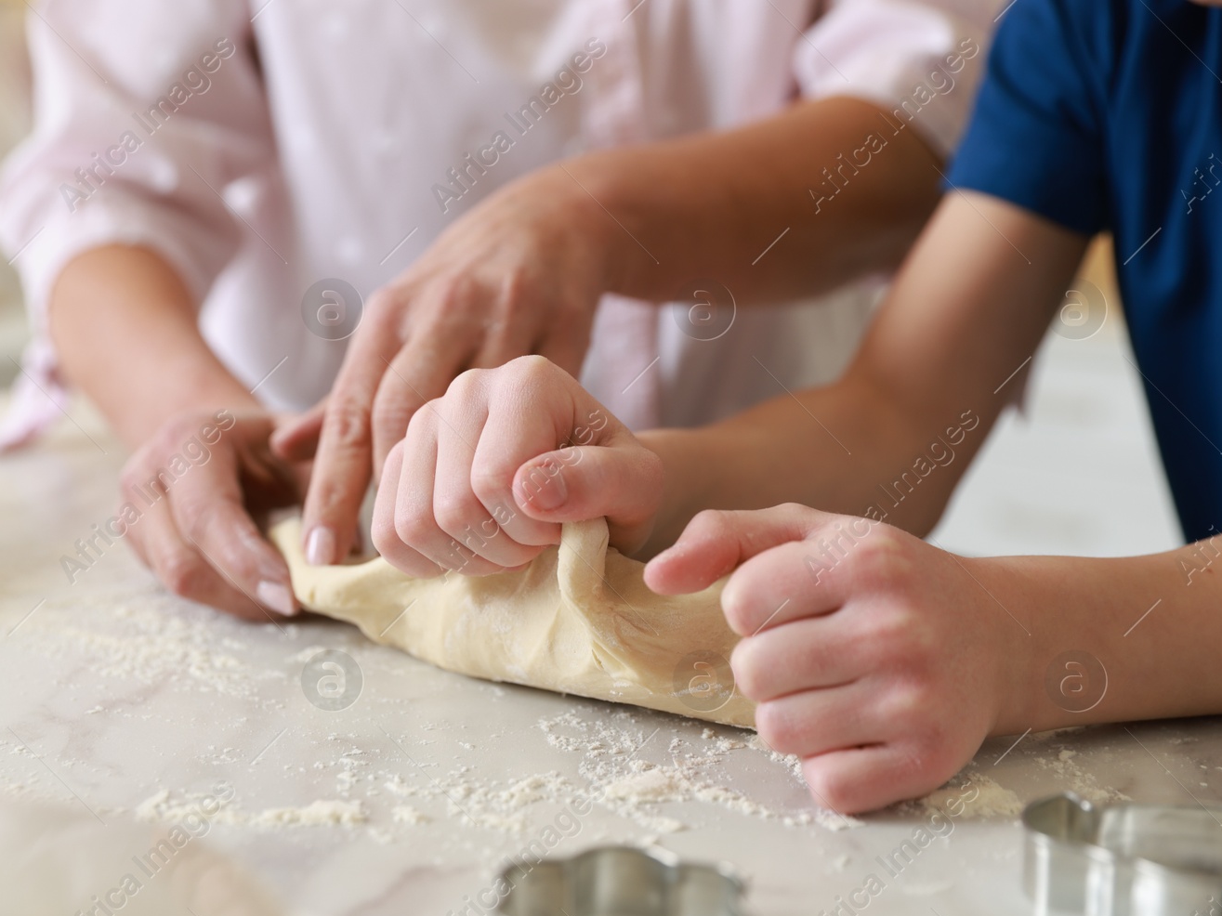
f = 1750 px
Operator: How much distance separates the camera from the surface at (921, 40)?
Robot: roughly 105.3 cm
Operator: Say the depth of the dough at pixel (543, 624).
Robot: roughly 76.0 cm
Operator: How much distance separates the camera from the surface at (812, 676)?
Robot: roughly 66.2 cm
